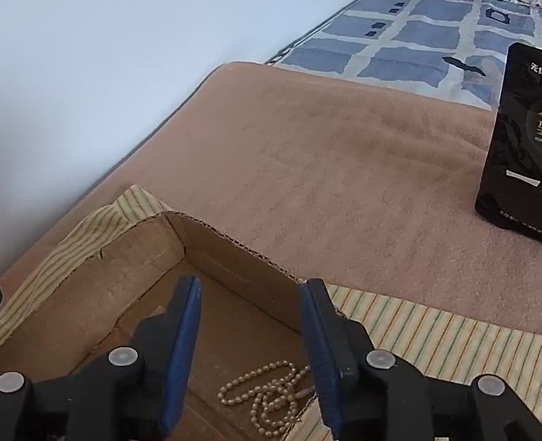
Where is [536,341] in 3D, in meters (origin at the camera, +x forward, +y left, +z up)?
(0.214, -0.191, -0.091)

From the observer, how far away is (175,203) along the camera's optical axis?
1.223 ft

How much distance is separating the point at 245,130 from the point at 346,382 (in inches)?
15.26

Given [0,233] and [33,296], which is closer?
[33,296]

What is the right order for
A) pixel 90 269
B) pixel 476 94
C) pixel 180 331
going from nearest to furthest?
pixel 180 331 → pixel 90 269 → pixel 476 94

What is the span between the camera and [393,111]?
41.7 cm

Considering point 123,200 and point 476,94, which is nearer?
point 123,200

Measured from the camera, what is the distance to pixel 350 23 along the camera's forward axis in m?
0.69

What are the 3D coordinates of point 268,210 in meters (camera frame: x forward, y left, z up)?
(0.349, 0.002, 0.009)

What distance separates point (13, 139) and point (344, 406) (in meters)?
0.40

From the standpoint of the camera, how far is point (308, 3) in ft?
2.17

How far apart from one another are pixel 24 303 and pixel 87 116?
0.22m

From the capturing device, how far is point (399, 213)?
0.32 m

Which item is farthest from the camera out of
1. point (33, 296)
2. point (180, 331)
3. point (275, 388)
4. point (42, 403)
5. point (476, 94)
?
point (476, 94)

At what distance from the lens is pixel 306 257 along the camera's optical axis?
30.8 centimetres

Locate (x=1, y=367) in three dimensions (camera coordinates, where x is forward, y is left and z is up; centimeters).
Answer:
(20.7, 18.9, -11.1)

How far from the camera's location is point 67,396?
67mm

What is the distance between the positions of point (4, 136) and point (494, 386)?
1.389ft

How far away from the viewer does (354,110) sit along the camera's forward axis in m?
0.43

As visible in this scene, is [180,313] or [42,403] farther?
[180,313]

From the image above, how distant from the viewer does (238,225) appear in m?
0.34

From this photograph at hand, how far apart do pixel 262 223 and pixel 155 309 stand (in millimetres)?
122

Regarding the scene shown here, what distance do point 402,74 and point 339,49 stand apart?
0.15 metres
